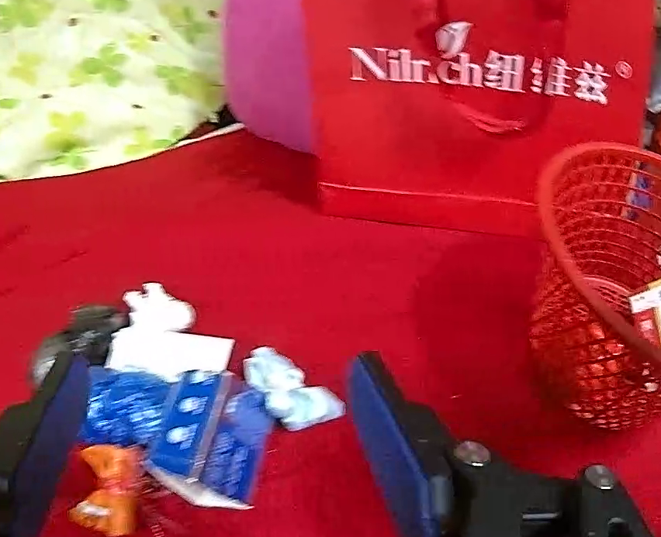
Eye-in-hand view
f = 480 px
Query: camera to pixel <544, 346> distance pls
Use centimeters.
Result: About 35.2 centimeters from the camera.
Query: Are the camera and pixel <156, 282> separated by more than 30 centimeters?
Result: Yep.
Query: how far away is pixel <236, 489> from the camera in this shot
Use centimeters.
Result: Somewhere near 29.1 centimeters.
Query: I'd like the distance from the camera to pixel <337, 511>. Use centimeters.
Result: Roughly 29.4 centimeters from the viewpoint.
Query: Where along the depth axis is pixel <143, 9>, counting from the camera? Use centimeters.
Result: 82.6 centimeters, roughly.
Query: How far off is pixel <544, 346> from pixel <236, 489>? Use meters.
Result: I'd say 0.253 meters.
